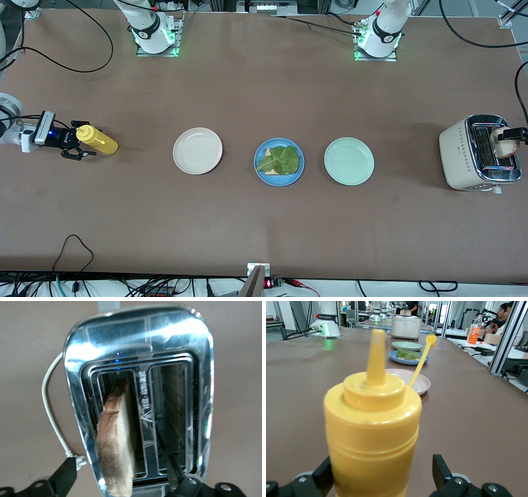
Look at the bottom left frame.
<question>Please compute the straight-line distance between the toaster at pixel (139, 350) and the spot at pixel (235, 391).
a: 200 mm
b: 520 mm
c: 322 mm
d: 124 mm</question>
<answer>c: 322 mm</answer>
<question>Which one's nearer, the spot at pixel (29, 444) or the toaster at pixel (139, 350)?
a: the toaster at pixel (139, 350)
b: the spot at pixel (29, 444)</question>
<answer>a: the toaster at pixel (139, 350)</answer>
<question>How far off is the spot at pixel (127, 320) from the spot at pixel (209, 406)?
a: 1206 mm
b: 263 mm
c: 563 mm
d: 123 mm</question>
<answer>d: 123 mm</answer>
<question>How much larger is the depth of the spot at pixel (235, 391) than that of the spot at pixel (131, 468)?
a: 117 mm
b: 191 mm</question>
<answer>b: 191 mm</answer>
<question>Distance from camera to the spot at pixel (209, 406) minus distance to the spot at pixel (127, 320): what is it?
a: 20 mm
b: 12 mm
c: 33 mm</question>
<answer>c: 33 mm</answer>
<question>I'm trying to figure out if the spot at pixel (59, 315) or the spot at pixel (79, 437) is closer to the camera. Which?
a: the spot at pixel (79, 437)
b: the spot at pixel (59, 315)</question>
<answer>b: the spot at pixel (59, 315)</answer>
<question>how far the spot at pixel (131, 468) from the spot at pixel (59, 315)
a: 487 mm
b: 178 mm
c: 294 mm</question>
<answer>c: 294 mm</answer>
